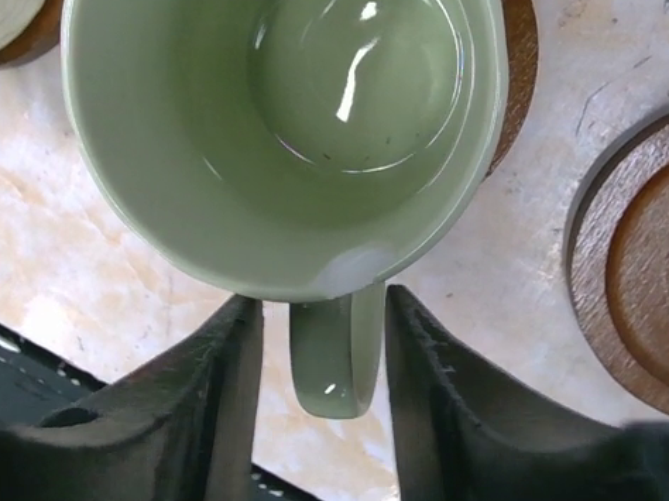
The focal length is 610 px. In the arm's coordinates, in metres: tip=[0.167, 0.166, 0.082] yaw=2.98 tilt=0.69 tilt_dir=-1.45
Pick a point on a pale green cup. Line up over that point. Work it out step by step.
Pale green cup: at (284, 35)
Spot straight below the gripper: (324, 292)
Error right in the image ~ -0.022 m
Error up in the image ~ 0.063 m
Image right, in the arm's axes = (cos(yaw), sin(yaw)) = (cos(2.98), sin(2.98)) = (-0.987, 0.161)
Image up, in the arm's axes = (-sin(yaw), cos(yaw)) = (-0.161, -0.987)
Move = error right * image right + error up * image up = -0.022 * (-0.987, 0.161) + 0.063 * (-0.161, -0.987) = (0.012, -0.066) m
New position = tip + move = (0.167, 0.166) + (0.012, -0.066) = (0.179, 0.100) m
Length of the move = sqrt(0.012**2 + (-0.066)**2) = 0.067 m
Lined up to begin with (within 0.02 m)? 0.067 >= 0.02, so no
